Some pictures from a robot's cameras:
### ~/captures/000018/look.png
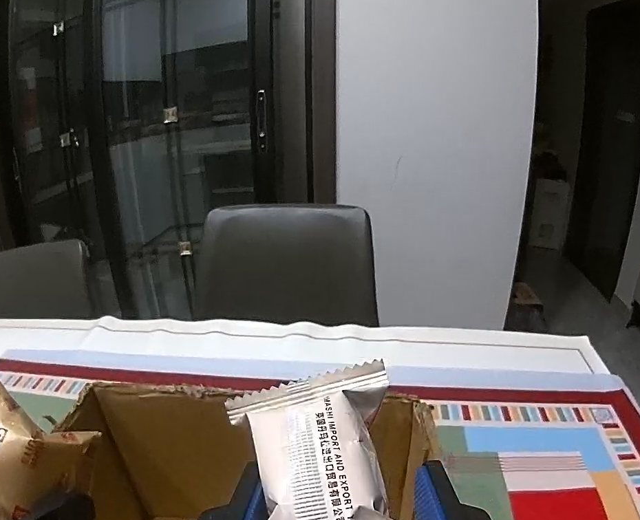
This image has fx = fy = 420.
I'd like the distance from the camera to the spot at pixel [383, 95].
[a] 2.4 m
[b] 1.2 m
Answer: b
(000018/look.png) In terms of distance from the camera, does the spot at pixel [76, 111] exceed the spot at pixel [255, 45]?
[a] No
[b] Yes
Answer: b
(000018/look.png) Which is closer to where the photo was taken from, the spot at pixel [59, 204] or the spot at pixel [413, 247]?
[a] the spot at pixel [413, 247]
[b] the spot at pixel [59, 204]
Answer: a
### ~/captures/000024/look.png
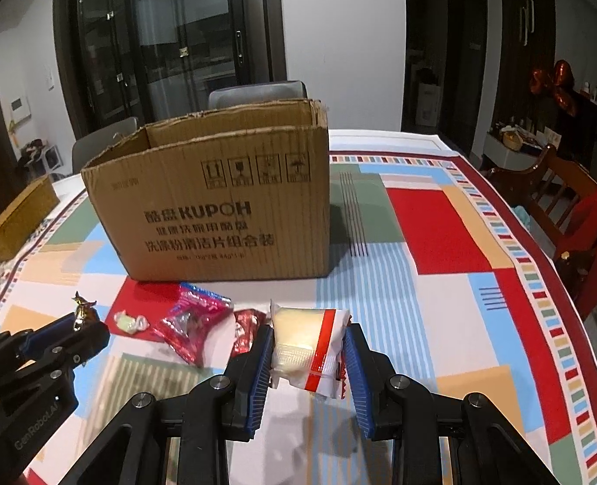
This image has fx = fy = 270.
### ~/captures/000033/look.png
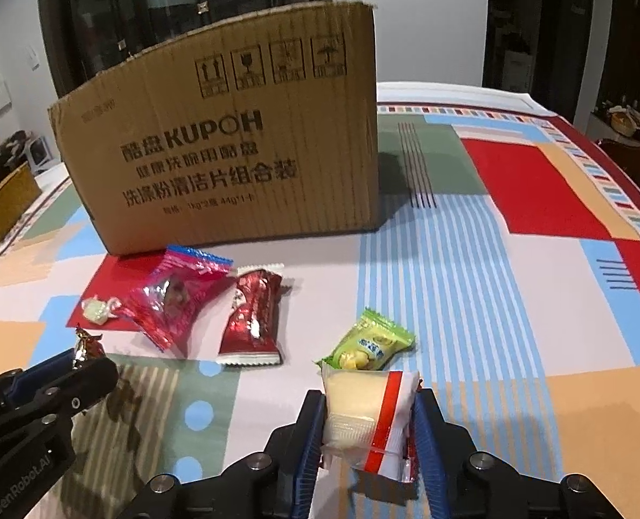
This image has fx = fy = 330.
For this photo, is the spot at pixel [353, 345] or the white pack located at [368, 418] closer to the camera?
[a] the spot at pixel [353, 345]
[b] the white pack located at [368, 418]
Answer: b
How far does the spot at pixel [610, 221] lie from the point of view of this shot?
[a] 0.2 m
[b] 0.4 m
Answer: a
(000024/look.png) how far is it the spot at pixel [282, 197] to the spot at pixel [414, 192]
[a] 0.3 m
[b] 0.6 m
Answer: a
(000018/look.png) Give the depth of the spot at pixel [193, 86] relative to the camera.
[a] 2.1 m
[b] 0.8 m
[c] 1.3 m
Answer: c
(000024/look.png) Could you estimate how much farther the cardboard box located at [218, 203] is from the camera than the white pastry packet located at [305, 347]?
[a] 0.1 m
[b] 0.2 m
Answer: a
